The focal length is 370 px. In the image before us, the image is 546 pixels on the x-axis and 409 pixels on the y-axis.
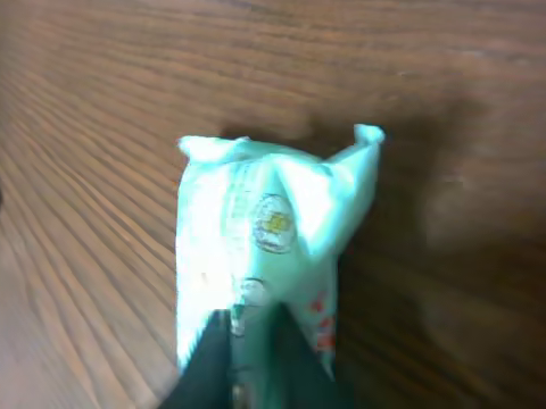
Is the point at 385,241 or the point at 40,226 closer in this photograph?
the point at 385,241

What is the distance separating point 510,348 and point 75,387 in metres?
0.192

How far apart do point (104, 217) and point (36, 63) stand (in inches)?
5.74

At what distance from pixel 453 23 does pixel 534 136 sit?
0.037 metres

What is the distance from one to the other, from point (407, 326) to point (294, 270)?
0.119 ft

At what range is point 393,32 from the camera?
4.32 inches

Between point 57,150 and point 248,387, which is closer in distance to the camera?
point 248,387

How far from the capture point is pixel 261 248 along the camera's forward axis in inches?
3.37

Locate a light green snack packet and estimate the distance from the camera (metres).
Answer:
(267, 232), 0.087 metres

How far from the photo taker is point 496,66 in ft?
0.312

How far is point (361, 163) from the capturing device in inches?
3.64

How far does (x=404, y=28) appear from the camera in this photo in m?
0.108

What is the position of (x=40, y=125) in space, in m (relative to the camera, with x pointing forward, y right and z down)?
(0.231, -0.154, -0.053)

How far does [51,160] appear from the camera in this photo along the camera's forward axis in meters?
0.217

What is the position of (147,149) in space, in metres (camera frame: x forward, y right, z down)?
(0.167, -0.058, -0.026)

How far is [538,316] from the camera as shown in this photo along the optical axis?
8.7 centimetres

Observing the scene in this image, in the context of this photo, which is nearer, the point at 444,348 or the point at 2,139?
the point at 444,348

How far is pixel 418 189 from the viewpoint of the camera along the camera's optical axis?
4.03 inches
